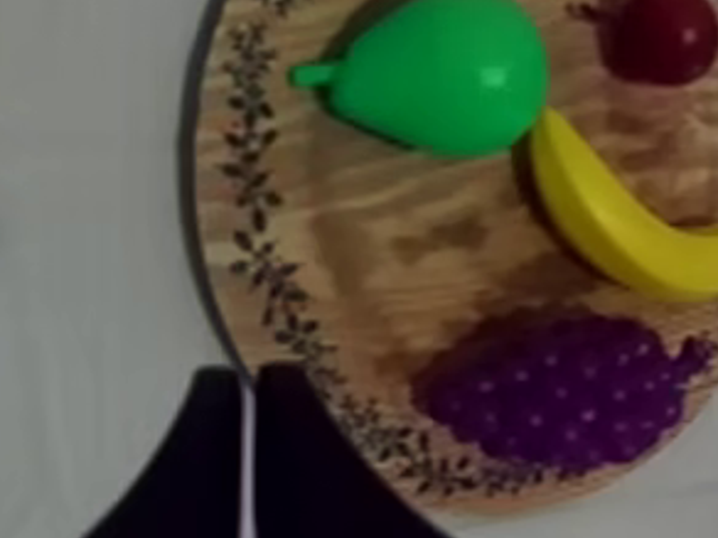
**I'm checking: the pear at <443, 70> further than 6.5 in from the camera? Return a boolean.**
True

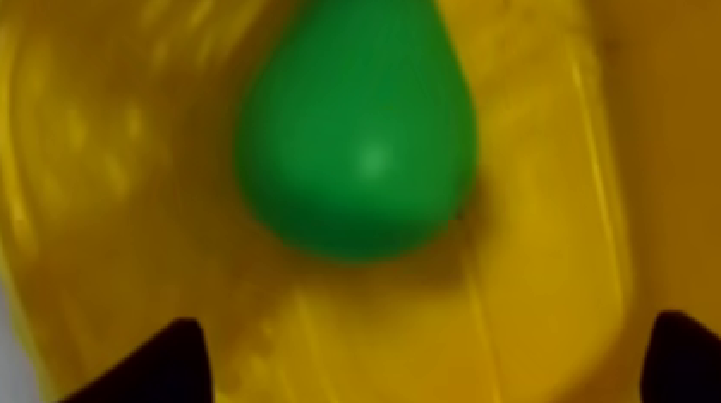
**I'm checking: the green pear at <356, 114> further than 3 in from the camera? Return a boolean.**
True

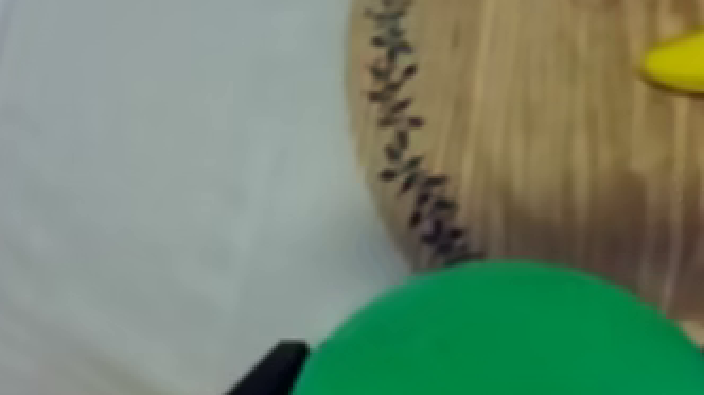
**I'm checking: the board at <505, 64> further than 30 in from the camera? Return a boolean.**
False

